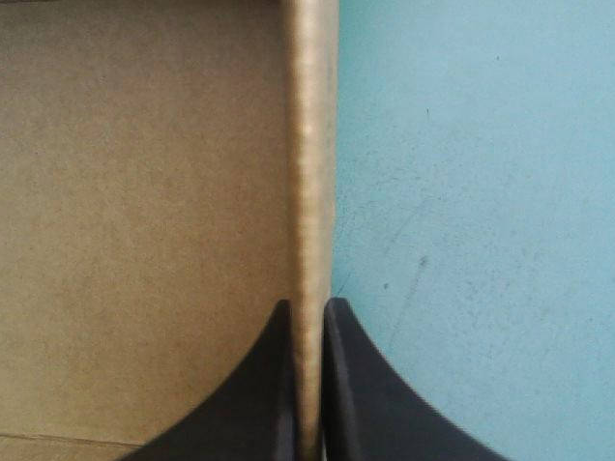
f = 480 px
* **pixel (373, 387) camera range:** 0.081 meters
* **pixel (432, 217) camera range:** 0.415 meters
* **pixel (561, 432) camera distance:** 0.360 meters
* **measured depth of pixel (525, 72):** 0.449 meters
* **viewer distance to pixel (357, 441):** 0.066 meters
